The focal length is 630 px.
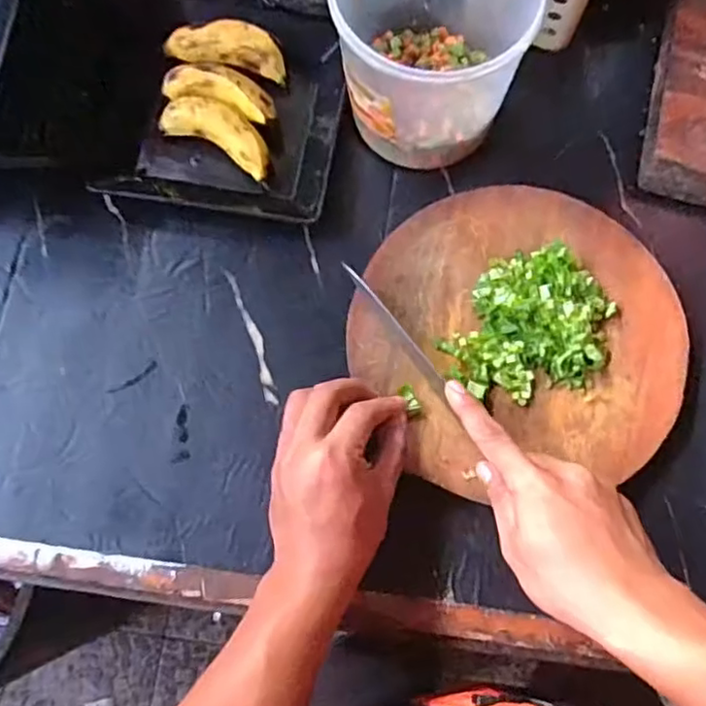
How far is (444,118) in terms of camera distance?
51.7 centimetres

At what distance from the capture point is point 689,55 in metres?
0.544

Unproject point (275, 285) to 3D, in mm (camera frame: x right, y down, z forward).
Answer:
(-64, -55, 529)

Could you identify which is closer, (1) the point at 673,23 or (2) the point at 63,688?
(1) the point at 673,23

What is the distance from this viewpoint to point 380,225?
21.66 inches

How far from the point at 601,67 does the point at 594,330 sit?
0.290m

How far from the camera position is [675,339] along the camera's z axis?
489 millimetres

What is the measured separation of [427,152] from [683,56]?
23.9 centimetres

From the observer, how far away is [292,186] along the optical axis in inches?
21.80

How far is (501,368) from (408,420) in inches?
3.24

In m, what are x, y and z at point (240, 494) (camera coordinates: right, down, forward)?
(-0.086, 0.109, 0.484)

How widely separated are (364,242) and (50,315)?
0.263 m

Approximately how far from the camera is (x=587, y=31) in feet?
2.000

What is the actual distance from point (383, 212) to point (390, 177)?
33mm

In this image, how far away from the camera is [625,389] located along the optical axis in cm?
47.9

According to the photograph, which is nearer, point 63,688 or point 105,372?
point 105,372

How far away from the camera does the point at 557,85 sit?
62.4 cm

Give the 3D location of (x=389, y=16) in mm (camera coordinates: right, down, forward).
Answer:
(32, -282, 550)

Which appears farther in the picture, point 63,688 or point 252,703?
point 63,688

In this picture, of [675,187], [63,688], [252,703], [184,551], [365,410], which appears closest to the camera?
[252,703]

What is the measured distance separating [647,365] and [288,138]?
1.182 feet

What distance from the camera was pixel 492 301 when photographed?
49.7cm

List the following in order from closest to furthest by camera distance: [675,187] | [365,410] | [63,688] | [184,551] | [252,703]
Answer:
[252,703], [365,410], [184,551], [675,187], [63,688]
